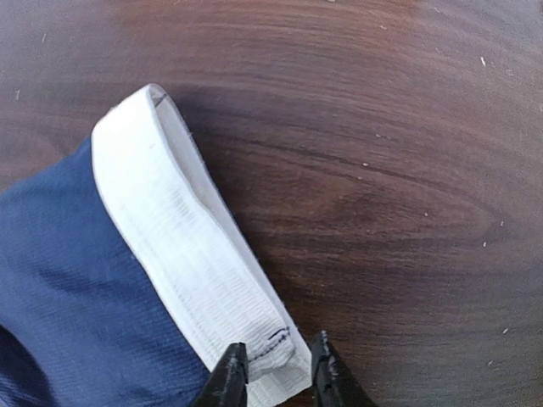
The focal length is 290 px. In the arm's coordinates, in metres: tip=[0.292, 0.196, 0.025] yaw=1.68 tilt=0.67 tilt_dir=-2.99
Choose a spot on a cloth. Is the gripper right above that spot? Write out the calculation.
Cloth: at (132, 279)
Spot straight below the gripper: (280, 355)
Error right in the picture ≈ -0.061 m
Error up in the picture ≈ 0.026 m
Picture right, in the arm's axes = (cos(yaw), sin(yaw)) = (cos(1.68), sin(1.68)) = (-0.109, 0.994)
Picture up, in the arm's axes = (-sin(yaw), cos(yaw)) = (-0.994, -0.109)
Move = error right × picture right + error up × picture up = -0.061 × (-0.109, 0.994) + 0.026 × (-0.994, -0.109) = (-0.019, -0.063) m
New position = tip + move = (0.292, 0.196) + (-0.019, -0.063) = (0.273, 0.133) m
Length of the move = √((-0.019)² + (-0.063)²) = 0.066 m
Lined up (within 0.02 m)? 0.066 ≥ 0.02, so no
